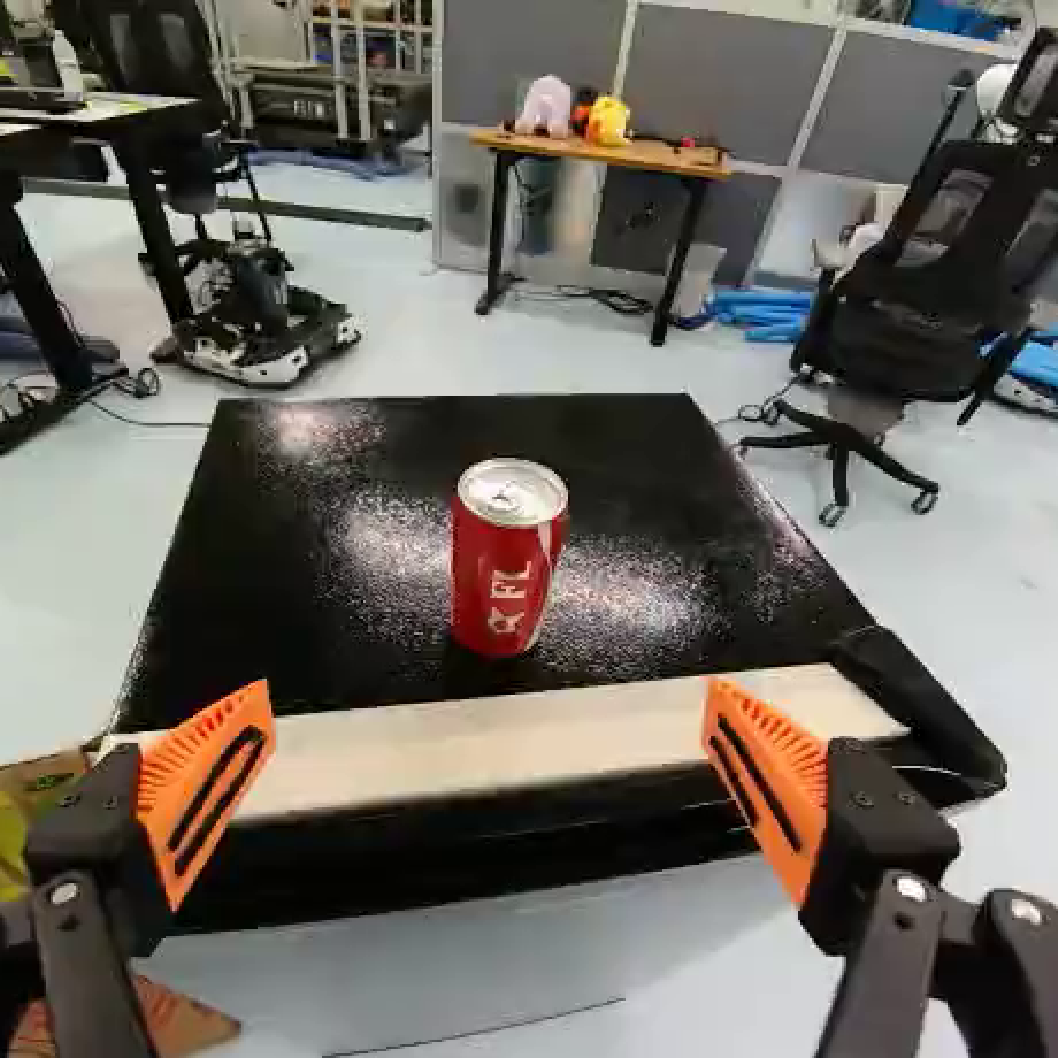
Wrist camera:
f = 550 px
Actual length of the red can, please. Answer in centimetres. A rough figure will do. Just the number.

12

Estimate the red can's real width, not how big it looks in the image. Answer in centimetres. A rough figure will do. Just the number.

6

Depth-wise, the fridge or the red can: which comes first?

red can

